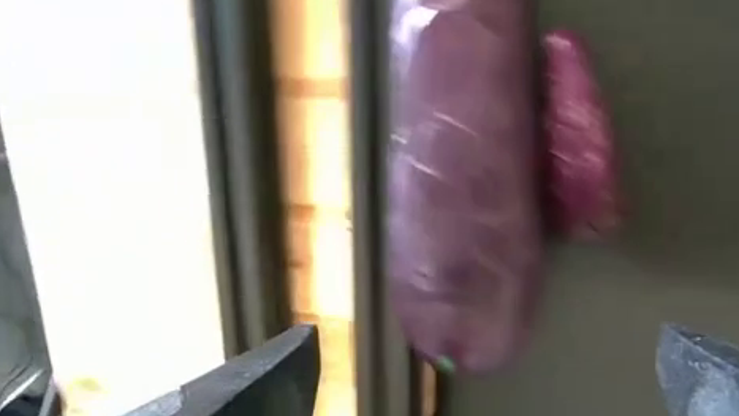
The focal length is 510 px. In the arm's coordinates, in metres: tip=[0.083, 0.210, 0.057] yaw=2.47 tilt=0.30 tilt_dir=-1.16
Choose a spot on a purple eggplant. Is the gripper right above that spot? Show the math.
Purple eggplant: at (464, 174)
Going straight down, the gripper lands at: (513, 303)
Error right in the image ~ -0.012 m
Error up in the image ~ 0.035 m
Image right, in the arm's axes = (cos(yaw), sin(yaw)) = (cos(2.47), sin(2.47)) = (-0.783, 0.622)
Image up, in the arm's axes = (-sin(yaw), cos(yaw)) = (-0.622, -0.783)
Move = error right * image right + error up * image up = -0.012 * (-0.783, 0.622) + 0.035 * (-0.622, -0.783) = (-0.012, -0.035) m
Goal = tip + move = (0.083, 0.210) + (-0.012, -0.035) = (0.071, 0.175) m
Length of the move = sqrt((-0.012)**2 + (-0.035)**2) = 0.037 m
Lined up (within 0.02 m)? 0.037 >= 0.02, so no
